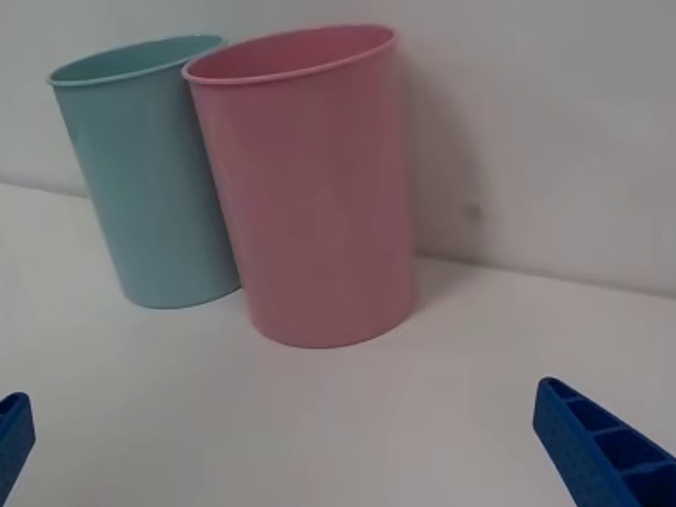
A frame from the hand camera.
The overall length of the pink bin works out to 26.3 cm.
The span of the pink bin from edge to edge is 14.0 cm.
